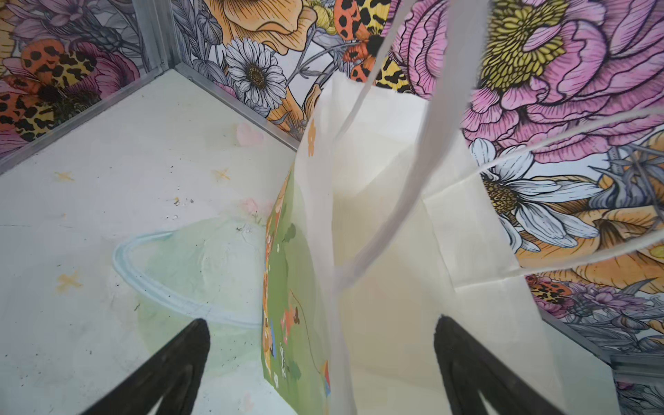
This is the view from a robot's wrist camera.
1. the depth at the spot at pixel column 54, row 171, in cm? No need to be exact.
31cm
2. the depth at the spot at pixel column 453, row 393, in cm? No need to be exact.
8cm
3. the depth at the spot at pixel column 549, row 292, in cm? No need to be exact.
50cm
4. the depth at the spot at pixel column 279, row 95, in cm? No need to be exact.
44cm
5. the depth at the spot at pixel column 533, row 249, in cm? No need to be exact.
43cm
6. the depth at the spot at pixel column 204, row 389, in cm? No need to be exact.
28cm
